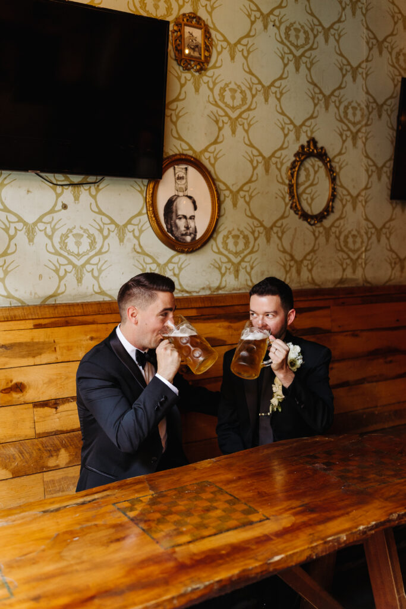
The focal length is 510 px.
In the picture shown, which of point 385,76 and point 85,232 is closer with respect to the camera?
point 85,232

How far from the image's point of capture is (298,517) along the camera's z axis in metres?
1.39

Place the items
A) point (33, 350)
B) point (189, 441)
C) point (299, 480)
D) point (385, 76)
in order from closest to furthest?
point (299, 480) → point (33, 350) → point (189, 441) → point (385, 76)

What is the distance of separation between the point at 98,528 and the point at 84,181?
1.76 m

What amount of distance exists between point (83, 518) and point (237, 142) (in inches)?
91.4

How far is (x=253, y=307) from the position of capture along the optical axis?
96.0 inches

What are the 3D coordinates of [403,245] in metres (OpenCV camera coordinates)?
(1.49, -0.43, 3.80)

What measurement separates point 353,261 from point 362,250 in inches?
4.6

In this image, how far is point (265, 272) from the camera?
3.20 m

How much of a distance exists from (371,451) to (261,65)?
7.65 ft

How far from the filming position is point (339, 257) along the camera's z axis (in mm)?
3514

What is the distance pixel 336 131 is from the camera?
11.3 feet

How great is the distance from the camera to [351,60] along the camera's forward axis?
3451 millimetres

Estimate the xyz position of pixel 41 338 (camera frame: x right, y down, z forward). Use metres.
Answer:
(-0.76, 0.16, 2.43)

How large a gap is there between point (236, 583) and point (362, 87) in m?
3.32

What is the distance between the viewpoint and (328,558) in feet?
7.46

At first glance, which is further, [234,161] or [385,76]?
[385,76]

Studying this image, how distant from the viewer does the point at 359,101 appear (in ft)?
11.5

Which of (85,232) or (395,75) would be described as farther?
(395,75)

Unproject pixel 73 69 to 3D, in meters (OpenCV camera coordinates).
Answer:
(-0.60, -1.08, 2.36)

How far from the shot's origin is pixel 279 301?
242cm

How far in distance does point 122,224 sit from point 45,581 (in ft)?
6.22

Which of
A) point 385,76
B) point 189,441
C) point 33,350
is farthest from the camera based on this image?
point 385,76
